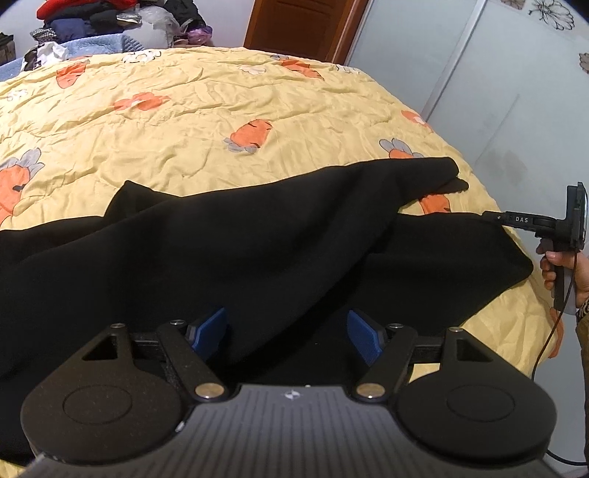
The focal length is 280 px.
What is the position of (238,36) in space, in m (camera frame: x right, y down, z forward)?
(-0.460, -1.847, 1.845)

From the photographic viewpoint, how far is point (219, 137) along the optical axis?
319mm

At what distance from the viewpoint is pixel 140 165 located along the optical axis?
255 mm

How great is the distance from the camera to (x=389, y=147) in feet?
1.374

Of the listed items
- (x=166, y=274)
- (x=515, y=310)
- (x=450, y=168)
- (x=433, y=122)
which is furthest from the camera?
(x=433, y=122)

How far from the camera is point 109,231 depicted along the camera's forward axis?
0.511 feet

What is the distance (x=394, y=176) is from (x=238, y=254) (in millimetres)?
216

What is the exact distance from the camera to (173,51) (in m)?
0.528

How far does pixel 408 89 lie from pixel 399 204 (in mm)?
961

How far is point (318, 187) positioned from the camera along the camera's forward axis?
0.809ft

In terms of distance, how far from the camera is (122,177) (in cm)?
24.0

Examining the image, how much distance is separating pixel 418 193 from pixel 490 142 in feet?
1.976

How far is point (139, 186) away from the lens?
8.45 inches

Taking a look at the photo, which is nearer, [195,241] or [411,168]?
[195,241]

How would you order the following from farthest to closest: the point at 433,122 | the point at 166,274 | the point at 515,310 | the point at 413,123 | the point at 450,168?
the point at 433,122
the point at 413,123
the point at 450,168
the point at 515,310
the point at 166,274

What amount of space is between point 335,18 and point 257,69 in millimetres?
2191

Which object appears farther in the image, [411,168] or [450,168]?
[450,168]

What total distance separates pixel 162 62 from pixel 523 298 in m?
0.825

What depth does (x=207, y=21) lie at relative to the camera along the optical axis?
1.633 metres

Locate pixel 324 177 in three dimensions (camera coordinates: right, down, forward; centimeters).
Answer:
(3.2, -6.8, 25.7)

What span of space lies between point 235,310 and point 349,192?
161 mm

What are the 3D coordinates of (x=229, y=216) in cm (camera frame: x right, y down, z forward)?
(-4.6, -2.4, 20.4)

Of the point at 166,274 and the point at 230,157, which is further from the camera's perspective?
the point at 230,157
